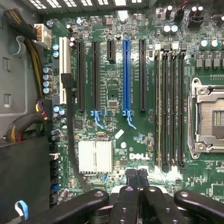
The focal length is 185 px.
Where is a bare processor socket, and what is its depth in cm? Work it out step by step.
Location: (218, 116)
Endpoints: (219, 85), (219, 152)
Size in the image = 152 - 85 = 67 px
True size: about 8.3 cm
Distance from the camera = focal length * true size / size in the image = 185 * 8.3 / 67 = 22.9 cm
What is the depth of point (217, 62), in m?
0.222
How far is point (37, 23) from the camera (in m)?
0.226
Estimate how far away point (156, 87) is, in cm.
23.4
